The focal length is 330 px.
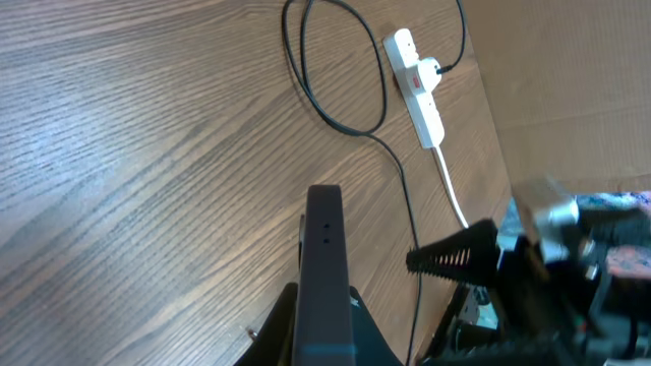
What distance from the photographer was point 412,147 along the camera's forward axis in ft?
1.899

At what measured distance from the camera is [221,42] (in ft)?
1.090

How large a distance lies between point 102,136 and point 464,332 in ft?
1.900

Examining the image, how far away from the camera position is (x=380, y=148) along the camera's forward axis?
1.677 feet

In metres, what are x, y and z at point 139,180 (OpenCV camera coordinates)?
(-0.153, -0.003, 0.269)

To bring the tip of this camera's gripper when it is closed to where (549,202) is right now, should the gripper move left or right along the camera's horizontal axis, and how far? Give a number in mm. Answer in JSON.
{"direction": "right", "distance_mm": 134}

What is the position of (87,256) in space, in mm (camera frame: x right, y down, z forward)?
(-175, 54, 240)

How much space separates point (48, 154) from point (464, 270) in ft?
1.105

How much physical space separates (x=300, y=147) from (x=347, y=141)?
0.287 ft

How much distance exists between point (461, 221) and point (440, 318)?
0.203 meters

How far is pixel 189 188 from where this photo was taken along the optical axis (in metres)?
0.298

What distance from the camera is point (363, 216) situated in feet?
1.541

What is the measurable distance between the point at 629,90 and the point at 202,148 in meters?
0.865

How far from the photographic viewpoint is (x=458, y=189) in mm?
694

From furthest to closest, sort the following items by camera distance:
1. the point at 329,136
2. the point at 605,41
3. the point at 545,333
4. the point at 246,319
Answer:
1. the point at 605,41
2. the point at 329,136
3. the point at 246,319
4. the point at 545,333

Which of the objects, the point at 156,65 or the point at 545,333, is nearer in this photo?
the point at 545,333

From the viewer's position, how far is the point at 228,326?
313mm

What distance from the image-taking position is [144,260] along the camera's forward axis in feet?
0.875

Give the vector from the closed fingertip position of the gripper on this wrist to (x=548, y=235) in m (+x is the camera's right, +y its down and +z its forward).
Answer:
(0.131, -0.003, 0.096)

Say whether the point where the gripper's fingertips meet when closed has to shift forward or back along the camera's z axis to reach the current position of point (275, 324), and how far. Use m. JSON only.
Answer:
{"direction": "back", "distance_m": 0.027}

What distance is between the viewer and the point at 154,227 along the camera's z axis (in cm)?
27.3

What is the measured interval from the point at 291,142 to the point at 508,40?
68.1 centimetres

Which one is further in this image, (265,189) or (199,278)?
(265,189)

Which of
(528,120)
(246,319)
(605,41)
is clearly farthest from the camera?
(528,120)

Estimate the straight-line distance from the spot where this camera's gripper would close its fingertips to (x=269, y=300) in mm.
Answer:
274

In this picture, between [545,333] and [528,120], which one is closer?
[545,333]

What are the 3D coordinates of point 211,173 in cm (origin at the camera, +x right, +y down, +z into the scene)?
(-10.9, -1.0, 31.3)
